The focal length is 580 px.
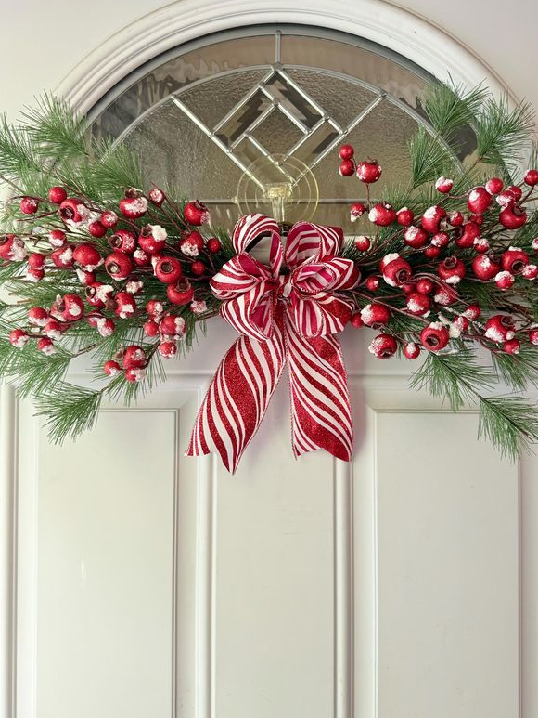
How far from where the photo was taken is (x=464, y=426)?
87 centimetres

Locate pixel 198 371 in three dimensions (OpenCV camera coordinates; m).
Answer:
(-0.11, 0.02, 0.89)

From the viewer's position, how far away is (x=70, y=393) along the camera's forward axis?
2.79 feet

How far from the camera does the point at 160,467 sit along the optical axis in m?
0.89

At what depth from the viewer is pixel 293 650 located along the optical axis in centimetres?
88

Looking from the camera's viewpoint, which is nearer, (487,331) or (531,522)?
(487,331)

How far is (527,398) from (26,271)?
72 cm

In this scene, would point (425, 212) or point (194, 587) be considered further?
point (194, 587)

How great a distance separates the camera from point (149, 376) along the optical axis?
88 centimetres

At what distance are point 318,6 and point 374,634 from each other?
37.7 inches

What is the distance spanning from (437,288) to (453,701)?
2.02 feet

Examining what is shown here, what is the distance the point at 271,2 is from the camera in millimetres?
886

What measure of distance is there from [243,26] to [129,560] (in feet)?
2.77

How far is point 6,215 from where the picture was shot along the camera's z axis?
0.83 meters

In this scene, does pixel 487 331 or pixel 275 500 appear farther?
pixel 275 500

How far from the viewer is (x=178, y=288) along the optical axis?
2.48 feet

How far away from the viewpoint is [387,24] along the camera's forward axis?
88 cm

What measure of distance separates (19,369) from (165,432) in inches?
9.0

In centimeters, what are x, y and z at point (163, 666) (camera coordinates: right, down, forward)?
(-16, 46, 88)

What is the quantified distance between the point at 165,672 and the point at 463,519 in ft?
1.66

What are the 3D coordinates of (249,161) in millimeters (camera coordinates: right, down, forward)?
(-30, -313, 922)
